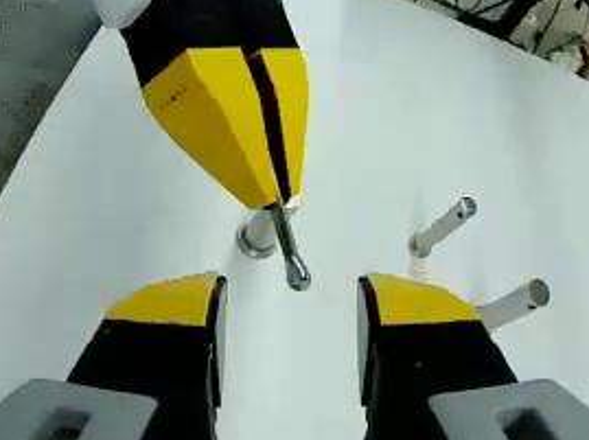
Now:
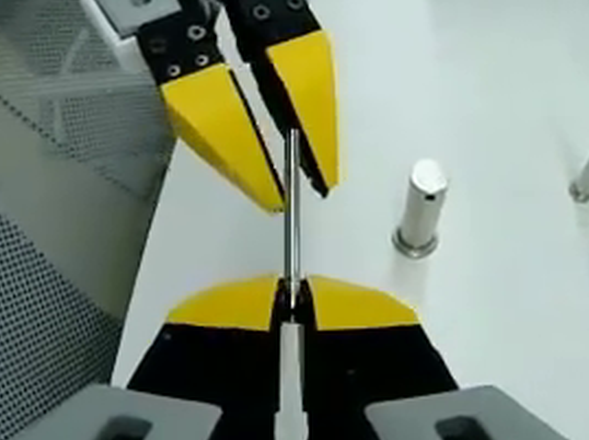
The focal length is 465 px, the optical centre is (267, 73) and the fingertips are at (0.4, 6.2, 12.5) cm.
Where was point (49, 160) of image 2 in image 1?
out of view
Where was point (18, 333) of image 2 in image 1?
out of view
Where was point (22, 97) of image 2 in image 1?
out of view
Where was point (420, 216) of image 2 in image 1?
[268, 224]
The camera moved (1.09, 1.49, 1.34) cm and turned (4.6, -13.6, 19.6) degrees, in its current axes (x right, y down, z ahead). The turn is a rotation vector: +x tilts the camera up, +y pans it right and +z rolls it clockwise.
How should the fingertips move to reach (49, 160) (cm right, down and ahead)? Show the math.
In image 1: out of view, so can't triangulate
Estimated depth ~ 28.1 cm
Right of the camera ~ -14.5 cm
Down from the camera ~ 5.8 cm
From the fingertips = (right, down, depth) - fingertips = (-14.5, 5.8, 28.1) - (0.4, 6.2, 12.5) = (-14.9, -0.4, 15.6) cm
Would closing now pinch that exact spot? no
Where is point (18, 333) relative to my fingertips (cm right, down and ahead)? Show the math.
In image 1: out of view, so can't triangulate
Estimated depth ~ 20.6 cm
Right of the camera ~ -14.2 cm
Down from the camera ~ 14.8 cm
From the fingertips = (right, down, depth) - fingertips = (-14.2, 14.8, 20.6) - (0.4, 6.2, 12.5) = (-14.6, 8.6, 8.1) cm
Would closing now pinch that exact spot? no
